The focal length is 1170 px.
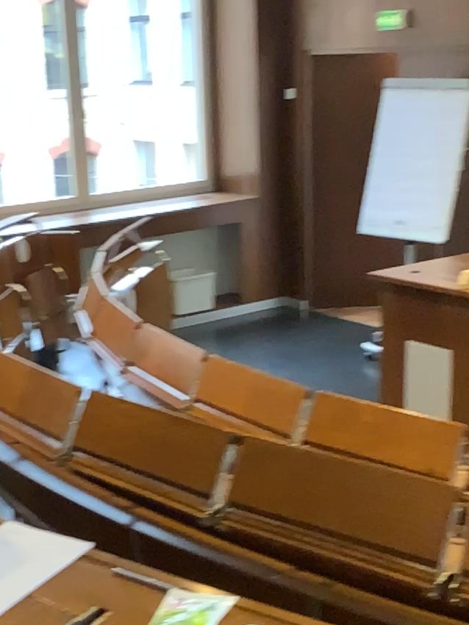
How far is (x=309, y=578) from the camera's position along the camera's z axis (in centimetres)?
261

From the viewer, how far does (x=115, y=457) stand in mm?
2935

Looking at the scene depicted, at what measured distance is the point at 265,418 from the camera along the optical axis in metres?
3.60

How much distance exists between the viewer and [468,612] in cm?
232

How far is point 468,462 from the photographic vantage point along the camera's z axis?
3.02 meters

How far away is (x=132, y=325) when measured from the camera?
465cm

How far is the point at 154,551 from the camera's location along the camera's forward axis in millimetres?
3019
